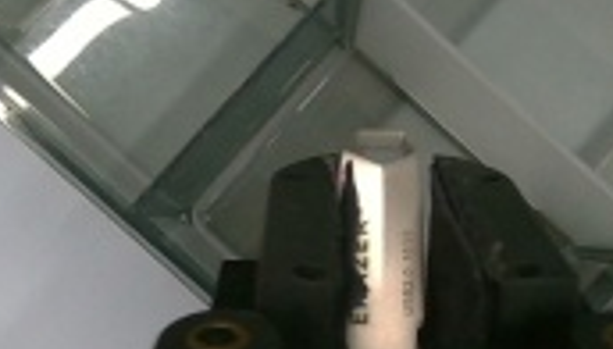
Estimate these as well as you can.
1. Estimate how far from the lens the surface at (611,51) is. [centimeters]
Approximately 15.1 centimeters.
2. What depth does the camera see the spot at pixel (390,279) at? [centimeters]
Approximately 9.6 centimeters.
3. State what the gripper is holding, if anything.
A white box-like item with printed text
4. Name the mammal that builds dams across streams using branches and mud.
The beaver
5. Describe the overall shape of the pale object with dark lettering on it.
A long rectangular block
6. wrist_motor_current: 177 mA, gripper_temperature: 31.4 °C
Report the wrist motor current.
177 mA
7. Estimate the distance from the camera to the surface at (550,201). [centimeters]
Approximately 13.6 centimeters.
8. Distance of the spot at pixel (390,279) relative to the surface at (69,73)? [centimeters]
Approximately 8.6 centimeters.
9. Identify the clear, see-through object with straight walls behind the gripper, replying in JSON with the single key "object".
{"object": "transparent container with compartments"}
